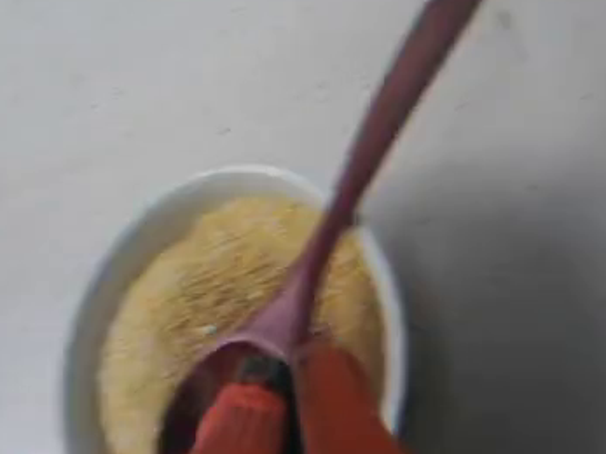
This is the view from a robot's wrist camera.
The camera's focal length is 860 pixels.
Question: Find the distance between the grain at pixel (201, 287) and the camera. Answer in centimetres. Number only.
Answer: 27.5

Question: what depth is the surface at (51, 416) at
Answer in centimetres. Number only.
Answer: 36.1

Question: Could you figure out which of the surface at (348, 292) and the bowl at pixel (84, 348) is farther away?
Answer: bowl at pixel (84, 348)

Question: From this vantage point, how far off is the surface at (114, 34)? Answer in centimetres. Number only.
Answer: 41.5

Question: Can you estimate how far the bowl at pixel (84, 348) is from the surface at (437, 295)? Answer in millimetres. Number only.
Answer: 118

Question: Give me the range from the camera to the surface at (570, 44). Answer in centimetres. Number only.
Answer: 28.2

